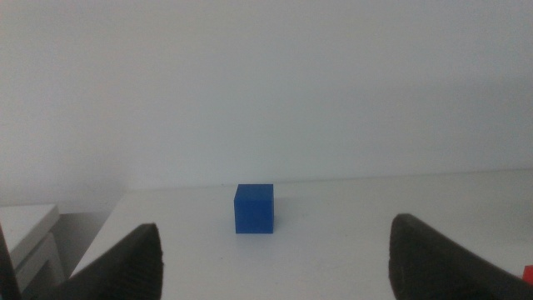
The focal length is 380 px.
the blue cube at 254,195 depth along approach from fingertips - 0.355 m
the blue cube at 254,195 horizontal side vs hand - left
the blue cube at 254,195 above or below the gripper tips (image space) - above
